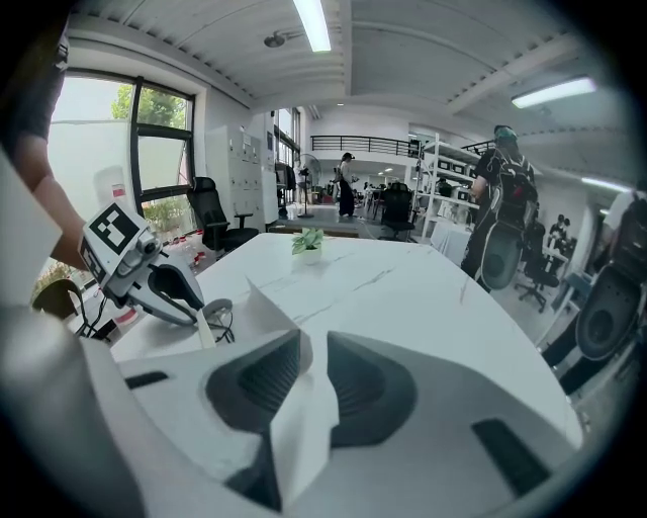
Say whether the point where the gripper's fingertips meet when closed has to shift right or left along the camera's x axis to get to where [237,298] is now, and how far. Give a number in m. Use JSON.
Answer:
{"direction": "left", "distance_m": 0.130}

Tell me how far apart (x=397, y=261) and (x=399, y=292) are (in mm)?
148

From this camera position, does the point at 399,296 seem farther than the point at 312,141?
No

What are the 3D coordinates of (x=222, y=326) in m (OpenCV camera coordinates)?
(-0.129, 0.095, 0.180)

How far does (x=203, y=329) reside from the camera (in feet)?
0.520

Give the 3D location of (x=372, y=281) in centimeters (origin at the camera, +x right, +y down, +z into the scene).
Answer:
(11.5, 5.0, 29.9)

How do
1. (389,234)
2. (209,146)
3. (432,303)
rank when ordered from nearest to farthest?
(432,303) → (209,146) → (389,234)

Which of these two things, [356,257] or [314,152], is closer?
[356,257]

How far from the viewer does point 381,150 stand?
153.59 inches

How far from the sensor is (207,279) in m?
0.293

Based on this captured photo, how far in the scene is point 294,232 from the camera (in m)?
2.834

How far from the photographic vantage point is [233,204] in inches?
74.17

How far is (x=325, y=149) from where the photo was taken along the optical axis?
413.1 centimetres

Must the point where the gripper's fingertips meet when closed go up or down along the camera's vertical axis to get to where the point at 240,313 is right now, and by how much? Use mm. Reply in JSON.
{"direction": "down", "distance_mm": 33}

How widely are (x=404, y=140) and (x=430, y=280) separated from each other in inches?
215.31

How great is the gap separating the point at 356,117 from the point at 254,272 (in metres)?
5.466

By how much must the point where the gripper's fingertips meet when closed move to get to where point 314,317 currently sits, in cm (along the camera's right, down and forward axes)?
(0.5, 3.5, 10.7)

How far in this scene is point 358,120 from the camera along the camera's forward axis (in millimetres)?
3573

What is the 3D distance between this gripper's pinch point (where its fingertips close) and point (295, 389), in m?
0.078

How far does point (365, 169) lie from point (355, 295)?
5.051 metres

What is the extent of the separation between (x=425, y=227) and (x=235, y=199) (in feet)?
9.675

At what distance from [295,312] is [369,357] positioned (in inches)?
6.65

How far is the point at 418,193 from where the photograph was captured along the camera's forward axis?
237.2cm

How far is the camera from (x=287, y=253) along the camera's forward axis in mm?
428

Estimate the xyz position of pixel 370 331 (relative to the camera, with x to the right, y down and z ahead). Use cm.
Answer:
(7.3, 10.0, 18.7)

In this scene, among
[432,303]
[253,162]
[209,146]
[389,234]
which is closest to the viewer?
[432,303]

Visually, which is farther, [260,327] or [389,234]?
[389,234]
